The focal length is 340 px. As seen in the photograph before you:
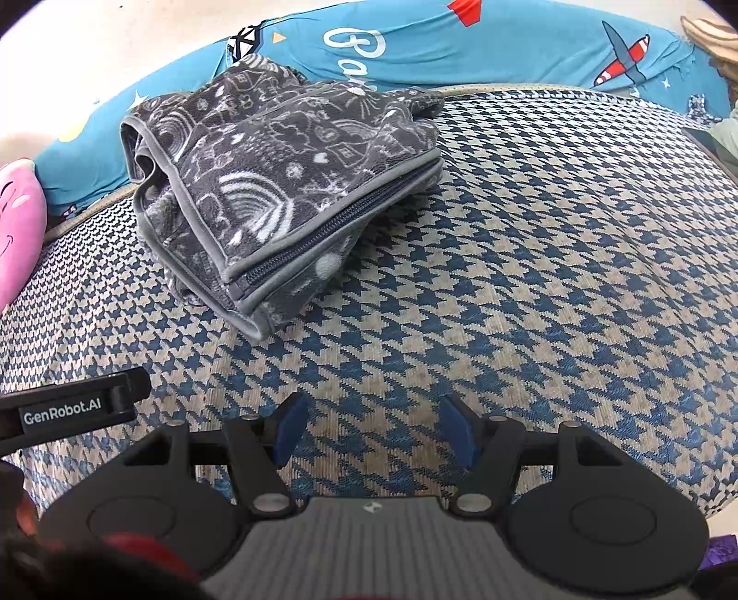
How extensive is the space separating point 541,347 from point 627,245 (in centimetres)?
12.5

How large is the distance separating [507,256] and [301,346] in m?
0.146

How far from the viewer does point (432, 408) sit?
0.548ft

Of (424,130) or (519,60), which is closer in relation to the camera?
(424,130)

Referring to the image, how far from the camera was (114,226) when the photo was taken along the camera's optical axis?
382 millimetres

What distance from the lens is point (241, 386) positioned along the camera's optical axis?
195 millimetres

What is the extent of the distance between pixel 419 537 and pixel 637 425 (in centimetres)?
15.8

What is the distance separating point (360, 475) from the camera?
0.153 metres

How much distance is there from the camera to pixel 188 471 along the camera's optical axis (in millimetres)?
63

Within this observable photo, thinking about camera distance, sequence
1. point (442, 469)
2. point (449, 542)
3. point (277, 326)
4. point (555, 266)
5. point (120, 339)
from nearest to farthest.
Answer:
point (449, 542)
point (442, 469)
point (277, 326)
point (555, 266)
point (120, 339)

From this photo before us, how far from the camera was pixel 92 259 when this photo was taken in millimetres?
343

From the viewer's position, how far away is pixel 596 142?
0.294 m

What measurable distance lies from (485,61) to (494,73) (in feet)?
0.080

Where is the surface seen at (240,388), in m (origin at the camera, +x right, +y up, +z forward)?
(-0.080, -0.041, 0.194)

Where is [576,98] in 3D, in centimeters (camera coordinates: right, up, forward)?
(31.7, 34.3, 37.8)

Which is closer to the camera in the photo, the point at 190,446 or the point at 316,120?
the point at 190,446

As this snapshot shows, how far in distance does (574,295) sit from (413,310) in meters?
0.103

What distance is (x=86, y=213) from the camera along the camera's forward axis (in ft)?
1.448

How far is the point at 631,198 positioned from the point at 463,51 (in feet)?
1.101

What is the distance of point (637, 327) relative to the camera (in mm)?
166

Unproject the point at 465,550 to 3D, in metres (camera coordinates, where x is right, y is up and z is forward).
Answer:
(0.015, -0.037, 0.045)

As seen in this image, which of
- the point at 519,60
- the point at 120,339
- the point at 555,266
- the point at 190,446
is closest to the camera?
the point at 190,446

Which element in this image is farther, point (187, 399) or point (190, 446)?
point (187, 399)
